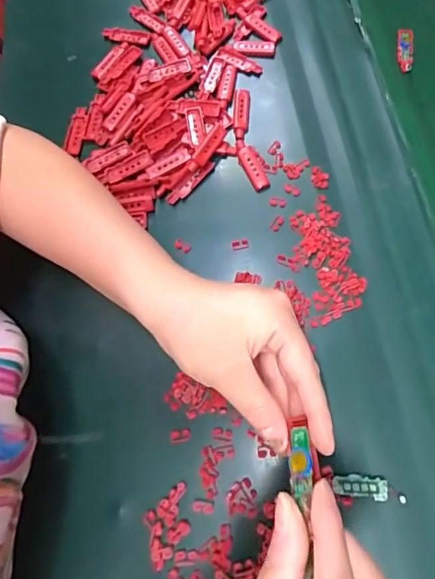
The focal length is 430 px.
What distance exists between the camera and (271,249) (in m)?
0.390

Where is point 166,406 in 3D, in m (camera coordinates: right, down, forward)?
(-0.036, 0.085, 0.381)

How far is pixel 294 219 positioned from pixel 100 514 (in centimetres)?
27.3

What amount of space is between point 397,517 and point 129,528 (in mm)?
197

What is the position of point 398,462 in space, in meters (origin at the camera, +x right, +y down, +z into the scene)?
(0.138, 0.122, 0.345)

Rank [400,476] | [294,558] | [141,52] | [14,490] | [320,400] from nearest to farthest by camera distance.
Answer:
[294,558]
[320,400]
[14,490]
[400,476]
[141,52]

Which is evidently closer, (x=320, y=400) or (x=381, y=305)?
(x=320, y=400)

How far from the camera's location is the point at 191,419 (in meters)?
0.377

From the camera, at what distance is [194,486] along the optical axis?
0.370m

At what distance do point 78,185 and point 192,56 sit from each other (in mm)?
216

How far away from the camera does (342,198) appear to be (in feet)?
1.260

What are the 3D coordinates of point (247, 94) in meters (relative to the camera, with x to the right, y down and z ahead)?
(0.031, -0.204, 0.414)

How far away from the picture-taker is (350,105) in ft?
1.348

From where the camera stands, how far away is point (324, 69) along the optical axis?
416mm

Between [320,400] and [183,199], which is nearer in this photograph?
[320,400]

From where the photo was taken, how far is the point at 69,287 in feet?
1.356

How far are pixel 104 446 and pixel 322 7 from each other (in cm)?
48.5

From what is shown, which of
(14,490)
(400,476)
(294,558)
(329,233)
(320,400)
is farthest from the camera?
(329,233)

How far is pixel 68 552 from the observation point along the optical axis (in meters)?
0.387

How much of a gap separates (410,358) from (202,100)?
309mm

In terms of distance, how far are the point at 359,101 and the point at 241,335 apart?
30.2 centimetres

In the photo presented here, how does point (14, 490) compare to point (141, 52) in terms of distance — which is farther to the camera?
point (141, 52)

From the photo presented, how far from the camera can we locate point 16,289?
418mm
